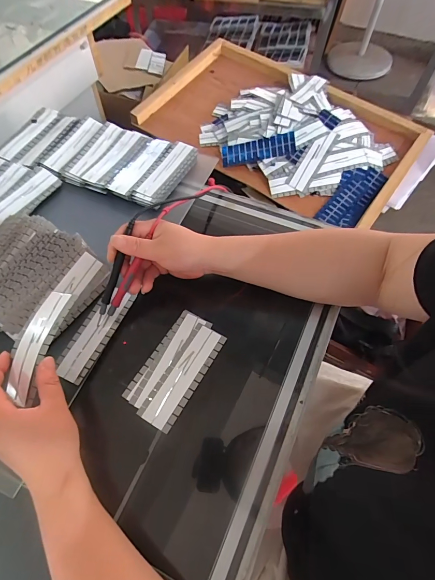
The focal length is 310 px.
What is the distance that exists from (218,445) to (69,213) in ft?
1.748

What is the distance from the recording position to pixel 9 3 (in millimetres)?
1088

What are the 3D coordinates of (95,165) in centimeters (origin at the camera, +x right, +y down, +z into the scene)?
(-19.5, -18.9, 50.2)

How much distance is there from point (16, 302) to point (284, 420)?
323 millimetres

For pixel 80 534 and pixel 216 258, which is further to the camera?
pixel 216 258

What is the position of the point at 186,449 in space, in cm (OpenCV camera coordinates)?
(-6.9, 34.3, 62.9)

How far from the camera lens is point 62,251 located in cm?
37.3

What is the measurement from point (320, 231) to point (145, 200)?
0.807 feet

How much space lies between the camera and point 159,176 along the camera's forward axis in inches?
19.22

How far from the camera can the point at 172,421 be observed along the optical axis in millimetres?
311

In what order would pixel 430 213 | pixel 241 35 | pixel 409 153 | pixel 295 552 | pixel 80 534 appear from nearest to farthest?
pixel 80 534
pixel 295 552
pixel 409 153
pixel 430 213
pixel 241 35

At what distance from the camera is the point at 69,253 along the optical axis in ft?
1.225

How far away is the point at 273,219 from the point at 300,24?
7.612ft

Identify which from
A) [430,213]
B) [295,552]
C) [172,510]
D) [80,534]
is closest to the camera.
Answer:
[80,534]

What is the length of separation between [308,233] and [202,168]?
237mm

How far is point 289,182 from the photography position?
579 millimetres

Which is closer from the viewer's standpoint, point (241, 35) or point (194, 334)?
point (194, 334)

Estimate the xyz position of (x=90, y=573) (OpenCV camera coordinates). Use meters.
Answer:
(-0.090, 0.201, 0.193)

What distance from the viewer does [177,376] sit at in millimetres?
336

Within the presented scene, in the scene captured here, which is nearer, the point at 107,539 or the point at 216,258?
the point at 107,539

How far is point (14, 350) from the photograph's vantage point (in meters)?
0.293

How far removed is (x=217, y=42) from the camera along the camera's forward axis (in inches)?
29.31

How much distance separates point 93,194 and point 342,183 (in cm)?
41.6
